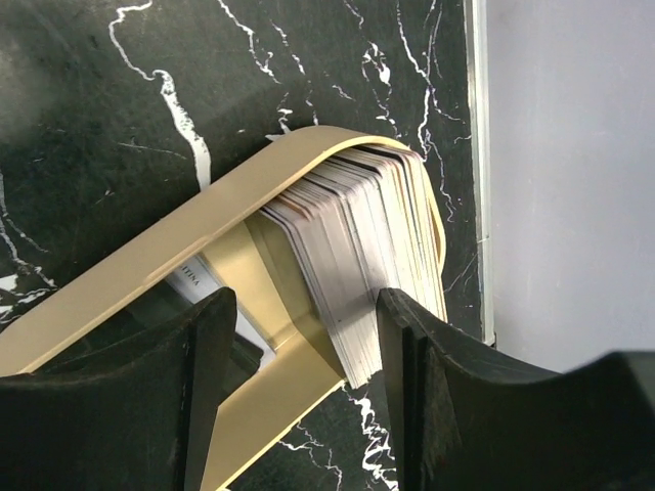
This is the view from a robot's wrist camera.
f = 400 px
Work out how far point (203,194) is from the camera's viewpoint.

5.9 inches

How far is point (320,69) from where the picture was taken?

6.6 inches

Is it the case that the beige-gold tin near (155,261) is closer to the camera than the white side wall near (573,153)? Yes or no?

yes

